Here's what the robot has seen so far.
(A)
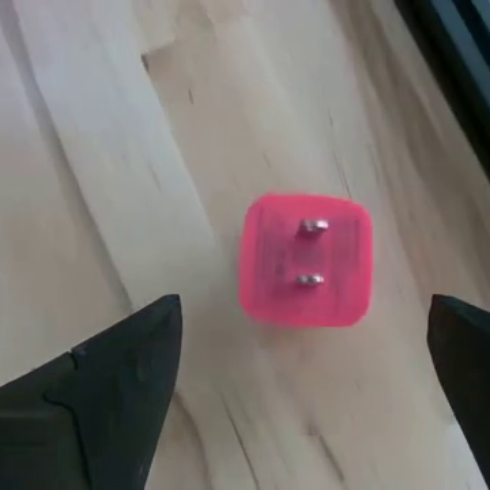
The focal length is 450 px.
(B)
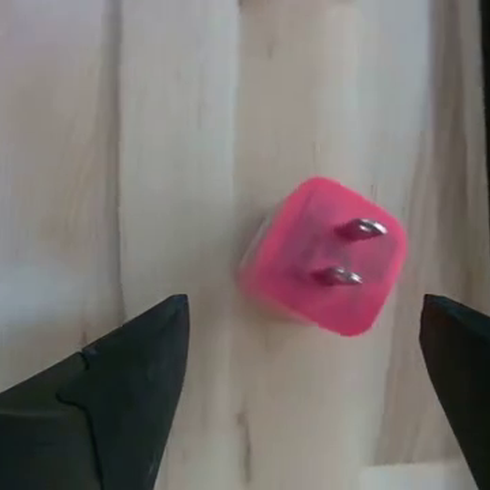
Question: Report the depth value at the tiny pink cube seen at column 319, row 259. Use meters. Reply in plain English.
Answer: 0.109m or so.

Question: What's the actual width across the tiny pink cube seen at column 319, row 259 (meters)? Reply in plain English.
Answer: Probably around 0.035m.

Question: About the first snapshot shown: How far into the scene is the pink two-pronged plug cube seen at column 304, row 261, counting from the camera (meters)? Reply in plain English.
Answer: The depth is 0.113m.

